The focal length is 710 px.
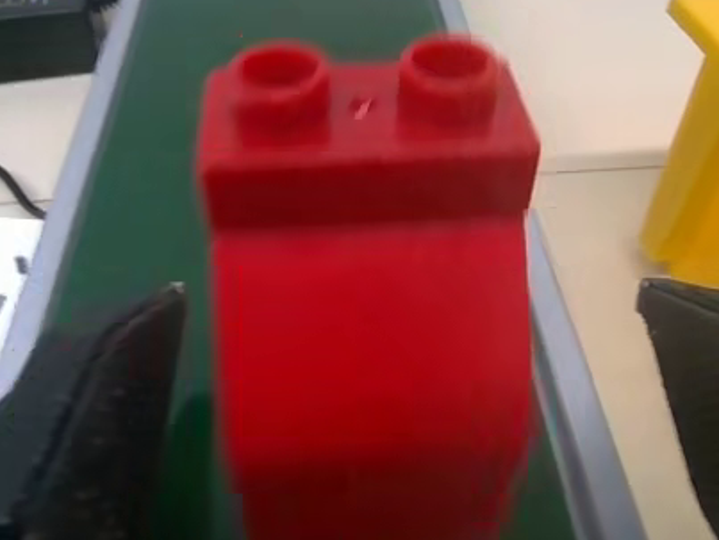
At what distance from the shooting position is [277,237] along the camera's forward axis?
0.079m

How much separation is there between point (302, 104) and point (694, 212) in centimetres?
15.9

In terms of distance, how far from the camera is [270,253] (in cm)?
7.9

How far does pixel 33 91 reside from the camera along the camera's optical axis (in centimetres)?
30.8

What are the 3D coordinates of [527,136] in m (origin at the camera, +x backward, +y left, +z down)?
(-0.073, -0.018, -0.014)

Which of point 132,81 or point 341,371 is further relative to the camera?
point 132,81

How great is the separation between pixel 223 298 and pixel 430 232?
0.079 feet

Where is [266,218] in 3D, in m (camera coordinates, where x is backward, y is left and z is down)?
(-0.078, 0.010, -0.006)

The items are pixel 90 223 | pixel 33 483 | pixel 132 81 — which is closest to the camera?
pixel 33 483

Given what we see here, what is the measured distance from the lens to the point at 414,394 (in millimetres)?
77

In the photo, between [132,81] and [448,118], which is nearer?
[448,118]

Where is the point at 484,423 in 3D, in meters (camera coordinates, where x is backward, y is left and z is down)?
(-0.077, -0.014, 0.017)

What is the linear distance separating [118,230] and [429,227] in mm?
90

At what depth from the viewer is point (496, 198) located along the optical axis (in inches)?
3.04

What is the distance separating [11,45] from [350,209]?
0.933 ft

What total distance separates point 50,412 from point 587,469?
3.18 inches

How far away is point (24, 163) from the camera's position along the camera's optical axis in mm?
274

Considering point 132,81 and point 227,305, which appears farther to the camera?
point 132,81

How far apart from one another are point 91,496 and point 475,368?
0.041 meters

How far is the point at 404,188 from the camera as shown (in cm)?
7.6

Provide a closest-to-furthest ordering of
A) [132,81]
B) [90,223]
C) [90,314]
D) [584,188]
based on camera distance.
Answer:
[90,314] < [90,223] < [132,81] < [584,188]

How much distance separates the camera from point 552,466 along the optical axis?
0.110 m

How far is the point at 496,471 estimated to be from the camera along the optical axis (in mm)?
82
